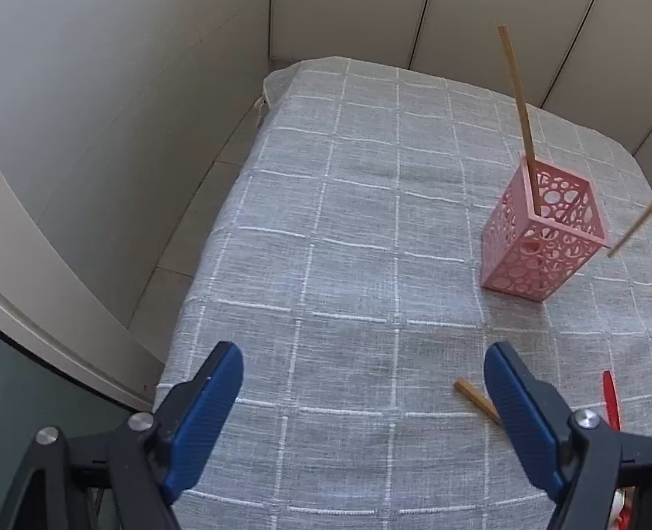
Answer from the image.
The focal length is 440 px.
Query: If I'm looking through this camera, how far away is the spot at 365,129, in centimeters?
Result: Roughly 38.2 centimeters from the viewpoint.
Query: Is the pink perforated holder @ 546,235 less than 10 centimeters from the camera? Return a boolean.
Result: False
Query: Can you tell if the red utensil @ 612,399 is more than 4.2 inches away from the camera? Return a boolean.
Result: True
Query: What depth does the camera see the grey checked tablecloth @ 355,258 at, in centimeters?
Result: The depth is 29.1 centimeters.
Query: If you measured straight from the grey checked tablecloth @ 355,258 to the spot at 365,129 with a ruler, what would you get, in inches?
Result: 6.8 inches
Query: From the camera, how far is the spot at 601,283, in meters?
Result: Roughly 0.299 meters from the viewpoint.
